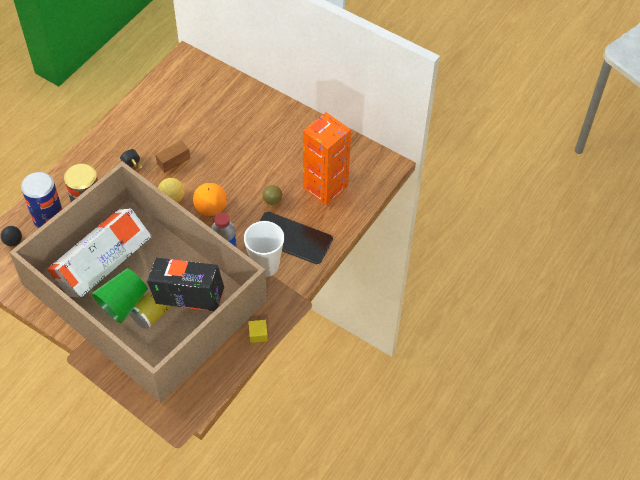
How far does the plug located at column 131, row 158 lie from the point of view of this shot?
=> 2.37 m
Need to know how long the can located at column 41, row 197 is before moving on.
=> 0.10 m
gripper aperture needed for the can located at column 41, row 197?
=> 0.07 m
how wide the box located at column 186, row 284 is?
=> 0.09 m
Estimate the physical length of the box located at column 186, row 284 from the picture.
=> 0.14 m
